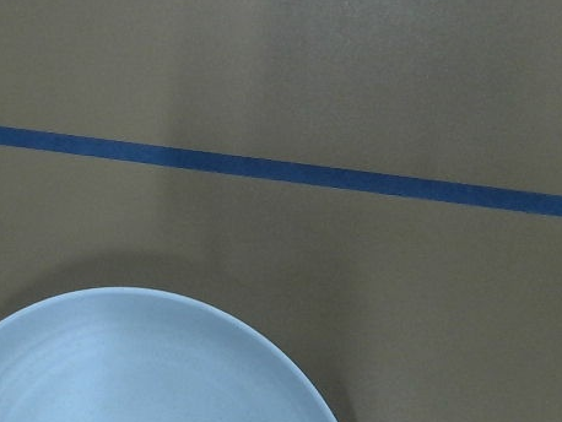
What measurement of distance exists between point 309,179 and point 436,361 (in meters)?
0.109

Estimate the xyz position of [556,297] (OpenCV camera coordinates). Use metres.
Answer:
(0.132, 0.042, 0.280)

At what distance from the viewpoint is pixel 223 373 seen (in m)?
0.280

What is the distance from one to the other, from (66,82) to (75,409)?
171 millimetres

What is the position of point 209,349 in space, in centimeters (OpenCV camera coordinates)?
(-3.6, 6.8, 27.8)

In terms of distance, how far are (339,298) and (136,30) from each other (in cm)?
17.4

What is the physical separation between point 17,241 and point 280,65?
166mm

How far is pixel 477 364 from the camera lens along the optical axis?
0.921 feet

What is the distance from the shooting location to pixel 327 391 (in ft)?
0.934

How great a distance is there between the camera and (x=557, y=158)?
0.281 meters

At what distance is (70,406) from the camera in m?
0.286

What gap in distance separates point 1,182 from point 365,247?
194 millimetres

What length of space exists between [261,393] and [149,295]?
7.3 cm

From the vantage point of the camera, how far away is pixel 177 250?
29.0 cm

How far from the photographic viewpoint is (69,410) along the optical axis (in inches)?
11.27

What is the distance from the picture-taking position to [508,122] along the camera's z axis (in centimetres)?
28.3

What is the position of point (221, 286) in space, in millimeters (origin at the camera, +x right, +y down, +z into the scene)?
(-31, 39, 289)

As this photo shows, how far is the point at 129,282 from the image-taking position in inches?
11.47
